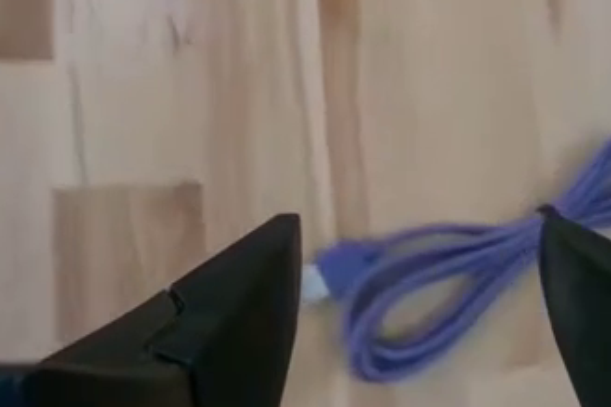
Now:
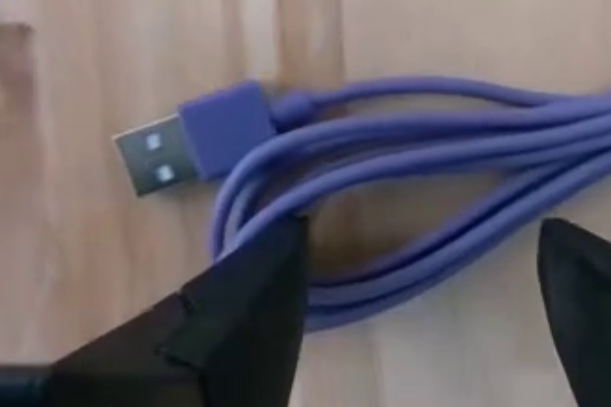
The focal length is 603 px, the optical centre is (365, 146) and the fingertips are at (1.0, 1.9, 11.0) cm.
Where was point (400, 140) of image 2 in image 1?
[419, 263]
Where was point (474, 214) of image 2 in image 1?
[456, 308]
